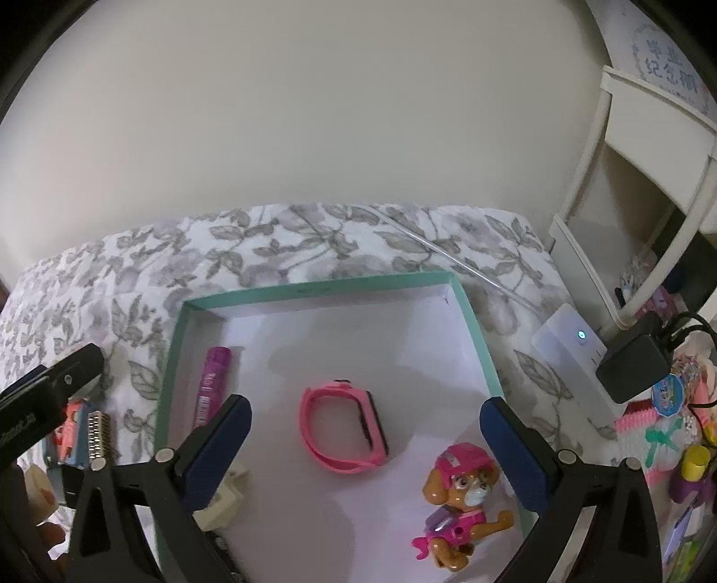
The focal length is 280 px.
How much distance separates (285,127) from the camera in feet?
0.83

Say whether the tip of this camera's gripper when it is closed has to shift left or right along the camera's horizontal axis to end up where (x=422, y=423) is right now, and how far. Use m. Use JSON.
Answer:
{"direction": "right", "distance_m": 0.038}

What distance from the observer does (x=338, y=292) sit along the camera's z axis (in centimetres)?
21.5

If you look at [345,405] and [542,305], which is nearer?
[345,405]

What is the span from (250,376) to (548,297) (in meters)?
0.29

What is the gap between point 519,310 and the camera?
23.2 centimetres

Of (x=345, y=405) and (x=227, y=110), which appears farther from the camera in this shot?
(x=227, y=110)

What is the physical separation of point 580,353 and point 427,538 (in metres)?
0.18

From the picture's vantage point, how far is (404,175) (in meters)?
0.31

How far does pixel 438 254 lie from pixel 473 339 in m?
0.11

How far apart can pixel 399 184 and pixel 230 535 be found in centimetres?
38.8

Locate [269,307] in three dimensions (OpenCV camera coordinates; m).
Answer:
(-0.077, -0.007, 0.215)

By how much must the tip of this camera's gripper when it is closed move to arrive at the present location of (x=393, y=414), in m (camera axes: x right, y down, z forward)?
(0.019, 0.029, 0.046)

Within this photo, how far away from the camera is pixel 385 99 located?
0.23m

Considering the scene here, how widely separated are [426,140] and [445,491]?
33.8 cm

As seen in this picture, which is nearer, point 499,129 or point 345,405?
point 345,405

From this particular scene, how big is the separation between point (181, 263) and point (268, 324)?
15.5 cm

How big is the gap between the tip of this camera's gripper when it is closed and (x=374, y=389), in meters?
0.06

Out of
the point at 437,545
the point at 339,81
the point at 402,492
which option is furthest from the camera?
the point at 339,81

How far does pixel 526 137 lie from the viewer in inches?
9.87

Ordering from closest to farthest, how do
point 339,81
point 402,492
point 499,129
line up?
1. point 402,492
2. point 339,81
3. point 499,129

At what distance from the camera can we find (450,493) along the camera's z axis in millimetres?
120

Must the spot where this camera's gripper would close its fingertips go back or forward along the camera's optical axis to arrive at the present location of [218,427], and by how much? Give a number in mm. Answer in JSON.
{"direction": "back", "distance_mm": 52}

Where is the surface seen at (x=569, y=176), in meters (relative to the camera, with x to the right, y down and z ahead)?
(0.304, -0.206, 0.283)

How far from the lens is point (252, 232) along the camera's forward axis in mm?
288

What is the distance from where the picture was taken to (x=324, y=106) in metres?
0.24

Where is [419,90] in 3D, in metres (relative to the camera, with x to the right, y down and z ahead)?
(0.061, -0.248, 0.223)
